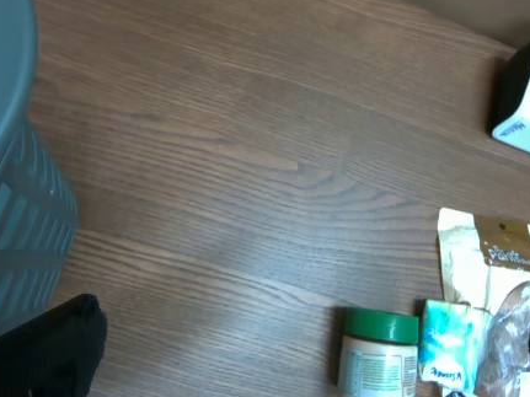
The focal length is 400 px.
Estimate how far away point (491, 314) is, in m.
0.418
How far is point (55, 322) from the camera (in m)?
0.077
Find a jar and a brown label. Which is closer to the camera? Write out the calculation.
Jar: pixel (378, 365), depth ≈ 33.4 cm
Brown label: pixel (503, 235), depth ≈ 45.3 cm
Depths: 33.4 < 45.3
Closer: jar
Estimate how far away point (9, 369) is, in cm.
6.4
